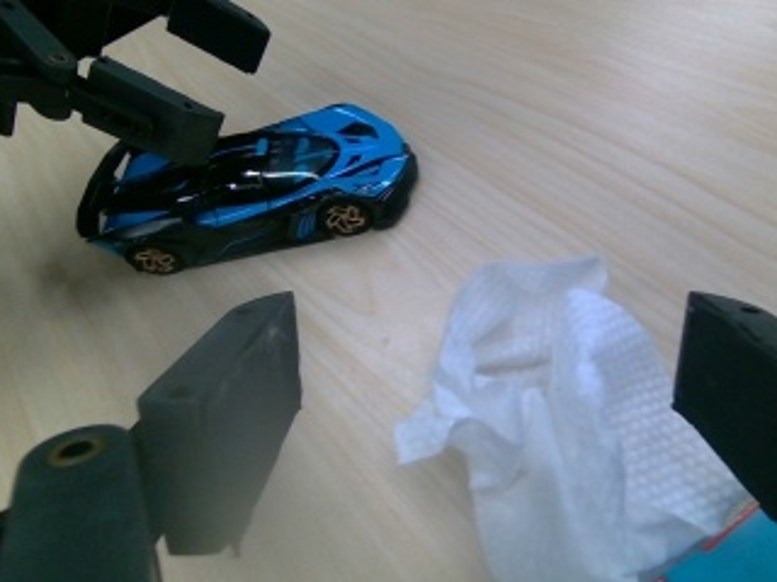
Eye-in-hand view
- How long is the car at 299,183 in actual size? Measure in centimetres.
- 15.3 centimetres
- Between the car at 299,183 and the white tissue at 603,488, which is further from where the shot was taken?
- the car
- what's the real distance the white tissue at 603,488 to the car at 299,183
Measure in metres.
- 0.175 metres
